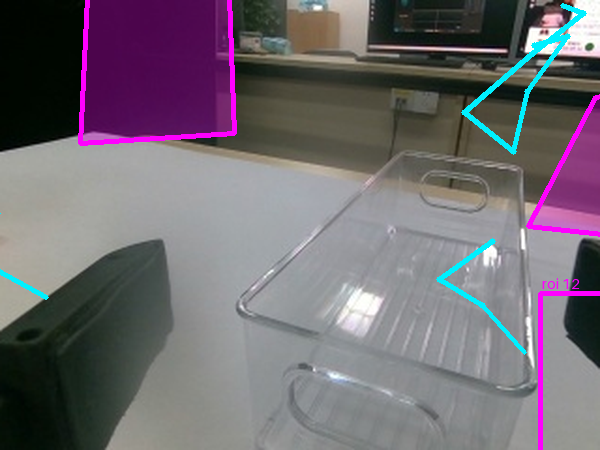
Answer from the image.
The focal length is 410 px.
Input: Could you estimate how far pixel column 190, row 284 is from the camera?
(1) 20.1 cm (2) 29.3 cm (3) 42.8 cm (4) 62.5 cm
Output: (2)
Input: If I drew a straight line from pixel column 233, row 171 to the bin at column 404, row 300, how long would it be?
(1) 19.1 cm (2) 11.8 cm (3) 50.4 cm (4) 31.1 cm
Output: (4)
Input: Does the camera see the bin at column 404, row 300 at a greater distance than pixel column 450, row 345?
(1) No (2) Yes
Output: (2)
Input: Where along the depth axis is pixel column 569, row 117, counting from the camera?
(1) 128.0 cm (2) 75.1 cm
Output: (1)
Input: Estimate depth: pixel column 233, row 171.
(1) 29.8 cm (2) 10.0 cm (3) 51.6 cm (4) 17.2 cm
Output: (3)
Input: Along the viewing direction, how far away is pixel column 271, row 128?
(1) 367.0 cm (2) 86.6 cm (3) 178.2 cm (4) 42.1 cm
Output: (3)
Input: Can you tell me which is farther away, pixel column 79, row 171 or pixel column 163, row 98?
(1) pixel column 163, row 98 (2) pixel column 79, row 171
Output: (1)
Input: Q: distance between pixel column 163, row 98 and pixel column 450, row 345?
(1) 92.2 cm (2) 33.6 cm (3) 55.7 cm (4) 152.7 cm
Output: (4)
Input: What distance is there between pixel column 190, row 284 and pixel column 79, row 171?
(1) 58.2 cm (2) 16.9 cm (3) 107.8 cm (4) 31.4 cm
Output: (4)
